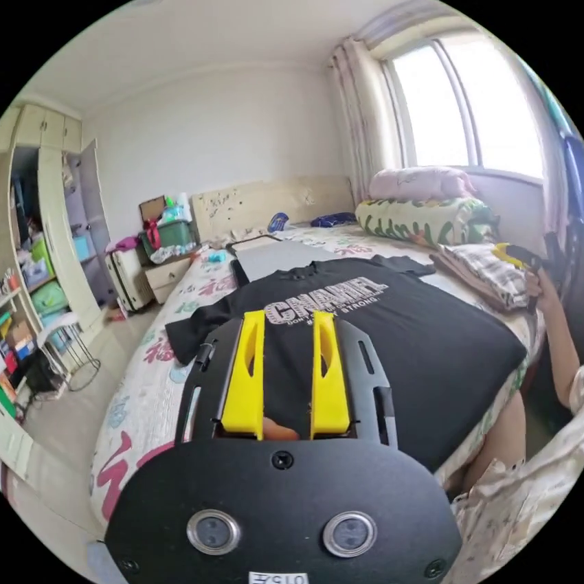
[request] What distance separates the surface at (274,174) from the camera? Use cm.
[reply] 368.9 cm
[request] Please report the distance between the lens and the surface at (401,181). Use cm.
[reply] 207.7 cm
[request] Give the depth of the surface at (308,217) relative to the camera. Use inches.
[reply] 164.7 in
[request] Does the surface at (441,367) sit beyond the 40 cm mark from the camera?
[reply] yes
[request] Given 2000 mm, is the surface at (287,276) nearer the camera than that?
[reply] yes
